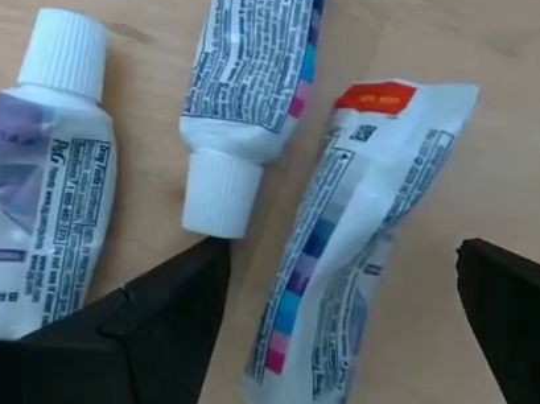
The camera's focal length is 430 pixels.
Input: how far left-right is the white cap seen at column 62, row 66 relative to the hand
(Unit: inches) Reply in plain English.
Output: Relative to the jaws, the side-to-side position of the white cap seen at column 62, row 66 is 2.3 inches to the left.
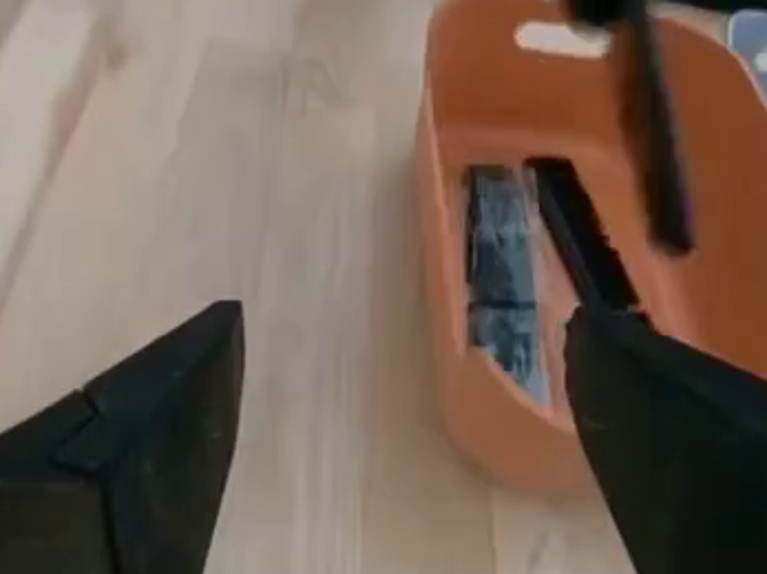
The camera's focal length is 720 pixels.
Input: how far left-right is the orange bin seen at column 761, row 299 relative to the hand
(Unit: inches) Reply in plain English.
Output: Relative to the jaws, the side-to-side position of the orange bin seen at column 761, row 299 is 6.2 inches to the right.
